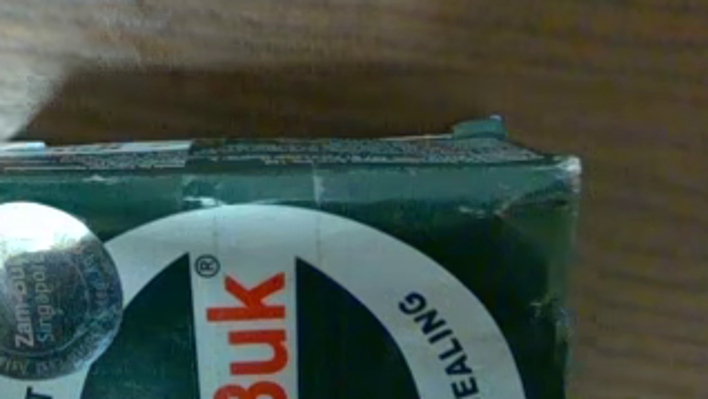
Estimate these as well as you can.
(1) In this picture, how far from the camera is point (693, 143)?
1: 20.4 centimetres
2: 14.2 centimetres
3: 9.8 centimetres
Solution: 3
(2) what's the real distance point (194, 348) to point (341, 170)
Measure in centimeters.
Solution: 2.1 centimetres
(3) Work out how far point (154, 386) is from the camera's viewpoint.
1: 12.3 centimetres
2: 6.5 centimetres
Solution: 2
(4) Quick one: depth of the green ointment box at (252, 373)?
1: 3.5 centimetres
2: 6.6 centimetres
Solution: 2
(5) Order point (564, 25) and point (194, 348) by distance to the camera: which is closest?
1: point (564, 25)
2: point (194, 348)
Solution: 2
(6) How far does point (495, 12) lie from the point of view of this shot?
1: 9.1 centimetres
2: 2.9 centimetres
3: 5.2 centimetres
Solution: 1
